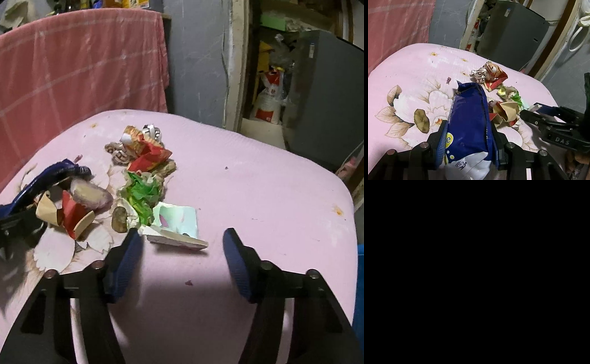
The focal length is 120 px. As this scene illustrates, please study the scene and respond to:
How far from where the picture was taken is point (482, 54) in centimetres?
135.6

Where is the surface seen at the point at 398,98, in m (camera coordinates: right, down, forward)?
(-0.094, 0.010, 0.110)

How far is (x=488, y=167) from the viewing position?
0.07 m

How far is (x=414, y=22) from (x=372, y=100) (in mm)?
302

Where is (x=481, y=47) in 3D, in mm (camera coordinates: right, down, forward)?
(43, -543, 1410)

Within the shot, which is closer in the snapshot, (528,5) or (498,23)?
(498,23)

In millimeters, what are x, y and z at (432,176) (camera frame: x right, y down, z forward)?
(-38, 75, 72)

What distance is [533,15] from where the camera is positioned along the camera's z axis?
0.86 meters

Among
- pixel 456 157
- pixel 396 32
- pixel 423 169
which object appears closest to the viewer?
pixel 423 169

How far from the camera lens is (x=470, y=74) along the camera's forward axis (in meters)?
0.22

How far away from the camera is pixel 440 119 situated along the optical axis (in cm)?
11.9

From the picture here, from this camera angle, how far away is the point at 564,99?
2.484 feet

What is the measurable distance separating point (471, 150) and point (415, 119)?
0.225 feet

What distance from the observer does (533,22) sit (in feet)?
3.02

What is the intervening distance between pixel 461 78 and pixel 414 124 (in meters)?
0.12

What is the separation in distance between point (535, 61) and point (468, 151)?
112.3 centimetres

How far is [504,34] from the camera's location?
97.8cm

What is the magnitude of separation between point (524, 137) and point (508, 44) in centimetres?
109.1

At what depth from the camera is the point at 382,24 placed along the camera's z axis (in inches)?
4.85

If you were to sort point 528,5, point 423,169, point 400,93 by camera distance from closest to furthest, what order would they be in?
point 423,169 < point 400,93 < point 528,5

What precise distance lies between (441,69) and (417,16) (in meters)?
0.26

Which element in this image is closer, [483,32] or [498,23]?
[498,23]

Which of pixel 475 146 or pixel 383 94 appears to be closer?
pixel 475 146
